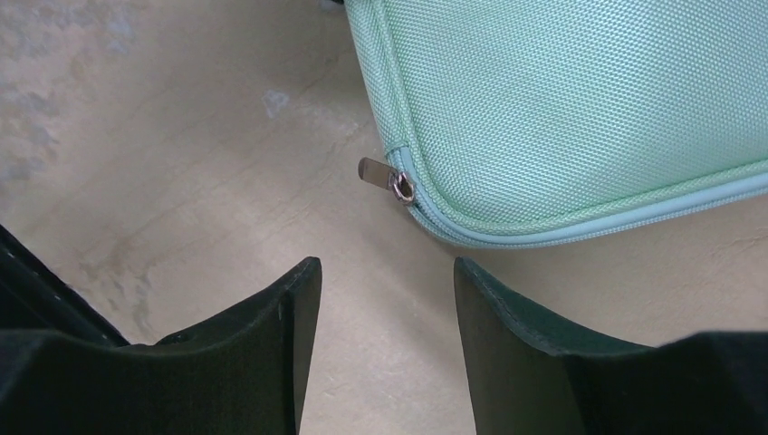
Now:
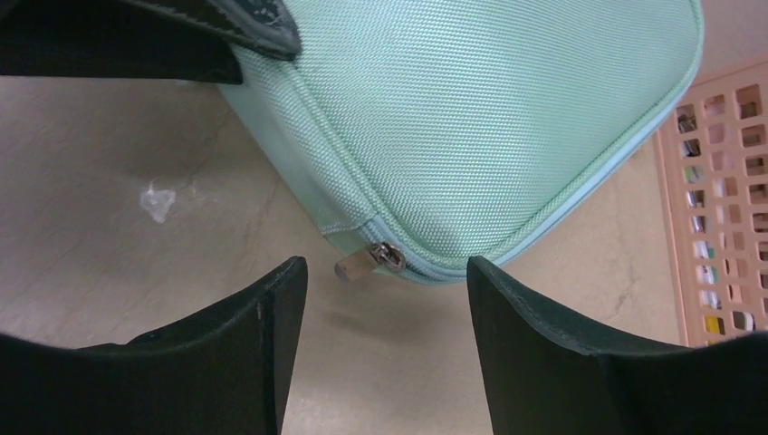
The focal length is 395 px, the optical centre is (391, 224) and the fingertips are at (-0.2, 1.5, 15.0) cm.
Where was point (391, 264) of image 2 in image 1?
[400, 195]
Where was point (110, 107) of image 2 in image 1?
[268, 15]
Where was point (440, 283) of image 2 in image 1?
[444, 235]
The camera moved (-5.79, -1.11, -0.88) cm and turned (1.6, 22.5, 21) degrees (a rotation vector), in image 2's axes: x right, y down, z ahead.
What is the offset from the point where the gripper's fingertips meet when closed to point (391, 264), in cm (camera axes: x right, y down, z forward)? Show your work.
Match in image 1: (400, 195)
Lens distortion: small
Without the rotation = (400, 195) rotated by (-1.6, -22.5, -21) degrees = (231, 233)
Shift in x = 231 - 391 = -160 px
Pixels from centre = 231 - 391 = -160 px
Depth = (focal length * move right - pixels from centre * move ahead) / shift = (395 * (-5.79) - (-160) * (-0.88)) / (-160) = (-2287.05 - 140.8) / (-160) = -2427.85 / (-160) = 15.2 cm
Right of the camera = (x - centre x) * depth / focal length = (391 - 391) * 15.2 / 395 = 0.0 cm
Down from the camera = (y - centre y) * depth / focal length = (264 - 224) * 15.2 / 395 = 1.5 cm
Offset = (right, down, depth) - fingertips = (0.0, 1.5, 15.2) - (-0.2, 1.5, 15.0) = (0.2, 0.0, 0.2) cm
Would the fingertips close on that exact spot? yes
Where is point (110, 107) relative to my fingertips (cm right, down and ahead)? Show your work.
Match in image 1: (268, 15)
Lens distortion: small
Without the rotation = (268, 15) rotated by (-1.6, -22.5, -21) degrees = (-25, 78)
Shift in x = -25 - 110 = -135 px
Pixels from centre = -25 - 391 = -416 px
Depth = (focal length * move right - pixels from centre * move ahead) / shift = (395 * (-5.79) - (-416) * (-0.88)) / (-135) = (-2287.05 - 366.08) / (-135) = -2653.13 / (-135) = 19.7 cm
Right of the camera: about -14.3 cm
Down from the camera: about -5.9 cm
Offset = (right, down, depth) - fingertips = (-14.3, -5.9, 19.7) - (-0.2, 1.5, 15.0) = (-14.1, -7.4, 4.7) cm
Would the fingertips close on that exact spot? no
